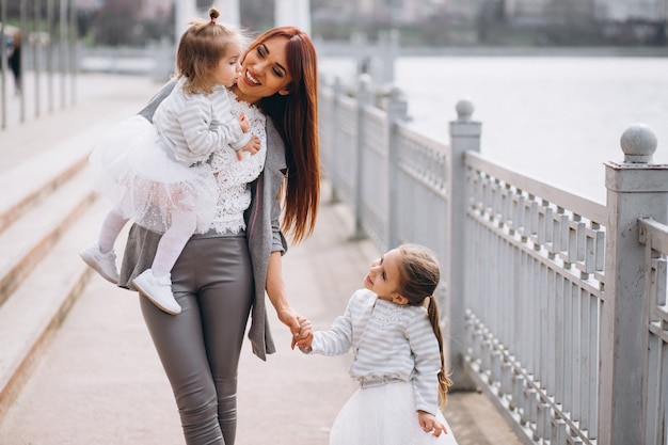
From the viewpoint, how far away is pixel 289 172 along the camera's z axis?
12.4 ft

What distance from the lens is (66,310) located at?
23.0ft

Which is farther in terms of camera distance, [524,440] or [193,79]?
[524,440]

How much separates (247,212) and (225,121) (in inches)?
15.0

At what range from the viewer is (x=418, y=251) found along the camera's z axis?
135 inches

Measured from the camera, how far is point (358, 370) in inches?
139

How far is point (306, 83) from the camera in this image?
3.54 metres

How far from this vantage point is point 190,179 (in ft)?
11.1

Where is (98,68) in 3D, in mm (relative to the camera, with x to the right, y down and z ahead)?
(-11473, -7492, 50406)

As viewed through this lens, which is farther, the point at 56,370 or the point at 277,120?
the point at 56,370

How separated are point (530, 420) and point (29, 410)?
2.48m

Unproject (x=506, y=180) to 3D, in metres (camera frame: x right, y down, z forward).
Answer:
(0.77, -0.19, 4.63)

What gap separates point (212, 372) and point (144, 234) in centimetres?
54

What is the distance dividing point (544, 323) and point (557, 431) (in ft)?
1.43

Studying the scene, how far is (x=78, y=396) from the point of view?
542cm

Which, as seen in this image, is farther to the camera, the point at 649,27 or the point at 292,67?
the point at 649,27

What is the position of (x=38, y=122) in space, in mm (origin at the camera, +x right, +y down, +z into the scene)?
(-4914, -1671, 17219)

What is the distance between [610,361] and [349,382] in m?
2.64

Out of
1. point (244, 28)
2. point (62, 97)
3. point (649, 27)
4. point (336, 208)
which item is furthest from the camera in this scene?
point (649, 27)

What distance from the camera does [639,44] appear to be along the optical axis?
98.7 ft

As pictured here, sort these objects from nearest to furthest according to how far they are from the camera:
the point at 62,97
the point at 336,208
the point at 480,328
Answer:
the point at 480,328, the point at 336,208, the point at 62,97

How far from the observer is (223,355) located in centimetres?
356

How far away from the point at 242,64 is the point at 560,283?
1.46 metres
